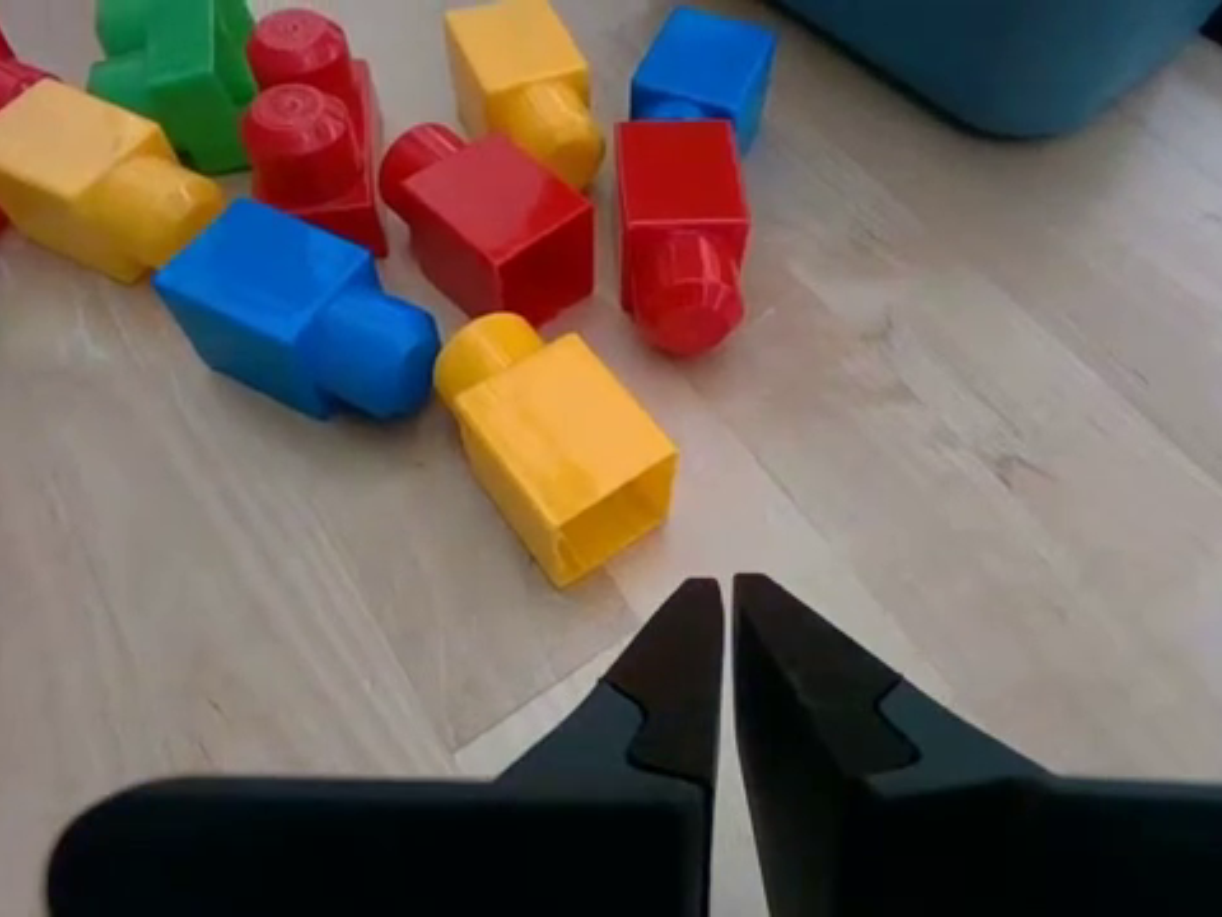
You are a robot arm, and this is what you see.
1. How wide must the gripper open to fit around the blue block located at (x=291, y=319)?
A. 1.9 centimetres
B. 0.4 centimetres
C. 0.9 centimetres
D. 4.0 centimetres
D.
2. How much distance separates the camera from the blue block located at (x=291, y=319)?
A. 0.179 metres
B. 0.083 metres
A.
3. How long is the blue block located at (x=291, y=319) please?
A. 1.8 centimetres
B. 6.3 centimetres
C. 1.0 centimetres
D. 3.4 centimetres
B.
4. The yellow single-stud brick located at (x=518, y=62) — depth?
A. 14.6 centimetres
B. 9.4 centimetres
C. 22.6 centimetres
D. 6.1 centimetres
C.
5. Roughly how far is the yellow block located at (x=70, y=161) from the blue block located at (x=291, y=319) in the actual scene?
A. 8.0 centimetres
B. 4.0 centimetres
A.
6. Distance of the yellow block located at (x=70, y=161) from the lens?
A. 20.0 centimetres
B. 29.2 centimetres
A.
